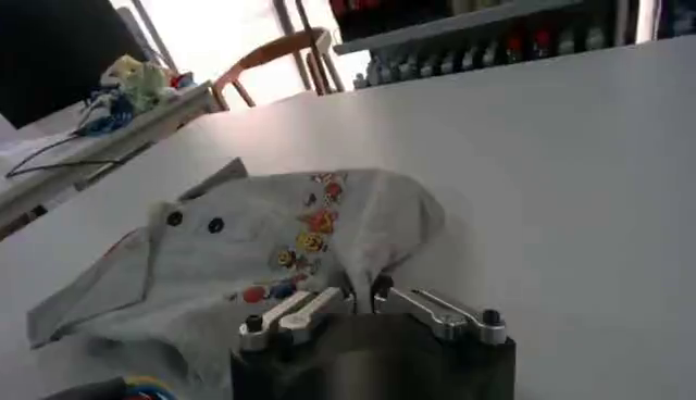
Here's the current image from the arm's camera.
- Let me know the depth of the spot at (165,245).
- Close to 0.295 m.
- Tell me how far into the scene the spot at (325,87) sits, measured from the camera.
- I'd estimate 1.365 m.
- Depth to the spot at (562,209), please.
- Somewhere near 0.235 m.
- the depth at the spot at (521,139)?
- I'd estimate 0.317 m.
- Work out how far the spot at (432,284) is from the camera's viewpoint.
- About 0.220 m.
